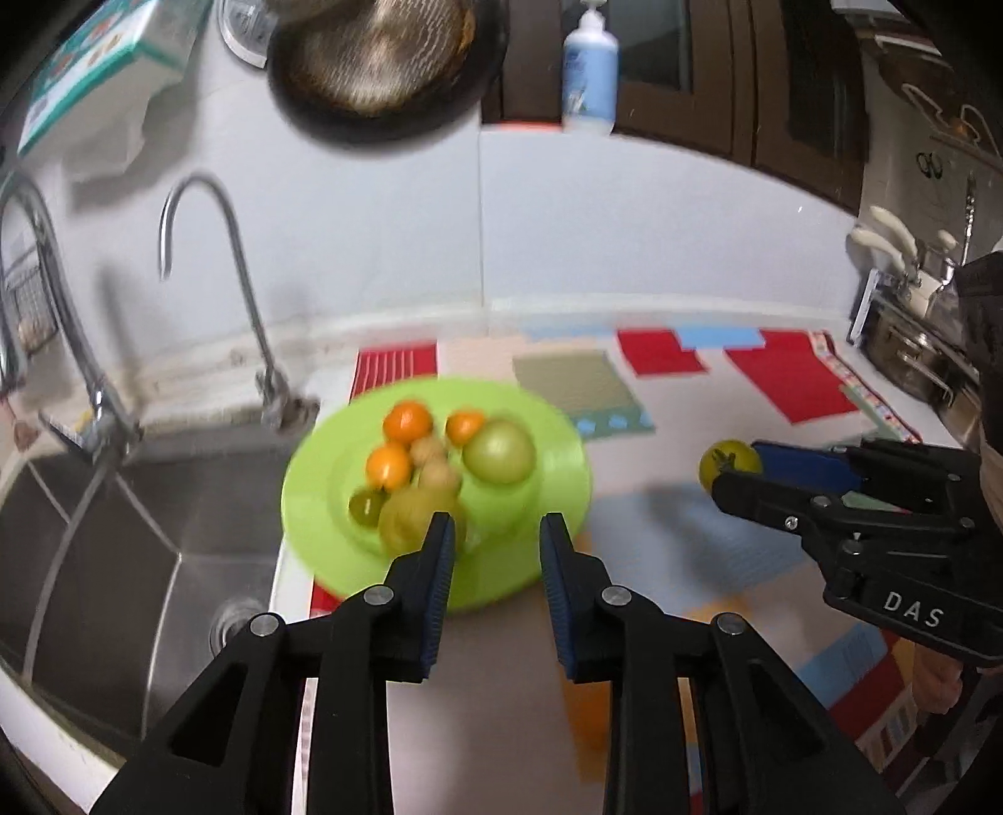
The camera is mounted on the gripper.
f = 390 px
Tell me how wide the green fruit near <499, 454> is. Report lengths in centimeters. 4.5 cm or so.
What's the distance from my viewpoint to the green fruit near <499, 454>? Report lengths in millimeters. It's roughly 244 mm from the lens.
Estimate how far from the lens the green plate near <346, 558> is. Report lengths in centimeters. It's 20.9 cm away.
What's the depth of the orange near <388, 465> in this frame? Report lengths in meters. About 0.249 m.
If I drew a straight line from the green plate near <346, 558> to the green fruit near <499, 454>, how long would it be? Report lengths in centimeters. Around 11.6 cm.
